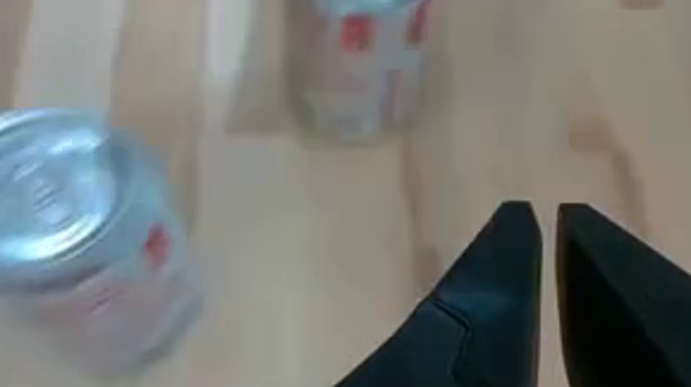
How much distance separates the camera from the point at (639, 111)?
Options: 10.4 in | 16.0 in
16.0 in
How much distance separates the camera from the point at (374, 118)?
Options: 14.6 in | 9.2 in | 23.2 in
14.6 in
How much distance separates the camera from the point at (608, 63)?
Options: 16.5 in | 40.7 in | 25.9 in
16.5 in
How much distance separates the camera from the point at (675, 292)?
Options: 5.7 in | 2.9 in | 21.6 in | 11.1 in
2.9 in
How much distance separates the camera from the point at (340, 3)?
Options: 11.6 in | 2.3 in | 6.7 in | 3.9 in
11.6 in
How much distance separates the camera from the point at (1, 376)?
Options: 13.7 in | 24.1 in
13.7 in
